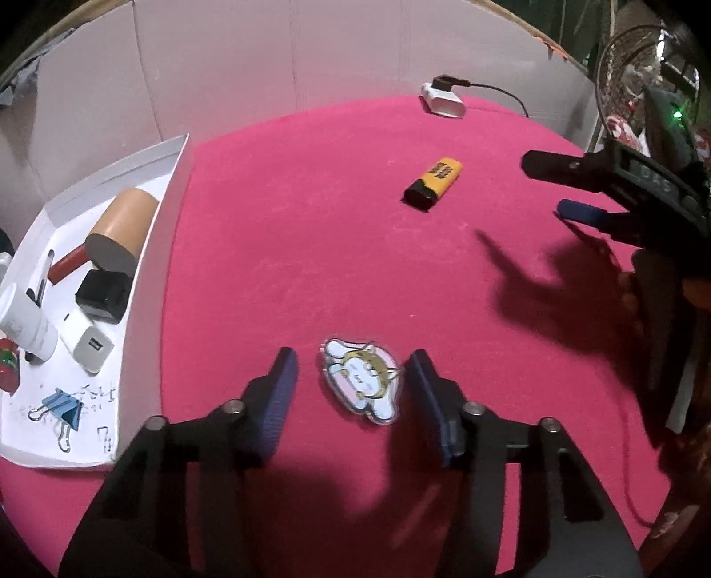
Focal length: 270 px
- Which is at a greater distance from the camera, the point at (380, 71) or the point at (226, 392)?
= point at (380, 71)
- Which of these is closer to the viewer: the point at (486, 315) or the point at (381, 420)?
= point at (381, 420)
- How far do you reckon the point at (313, 291) is from the point at (486, 315)? Answer in centimeters. Just the number.
= 9.8
- In terms of distance from the camera, does the point at (249, 397) exceed the point at (313, 291)? (yes/no)
= No.
- From where this photo was taken, how far away is the point at (229, 424)? Answer in centimeters. Just the number.
= 6.8
- Any idea how far the point at (229, 424) is from the point at (249, 397)? Answer in centimeters. Just the number.
= 1.5
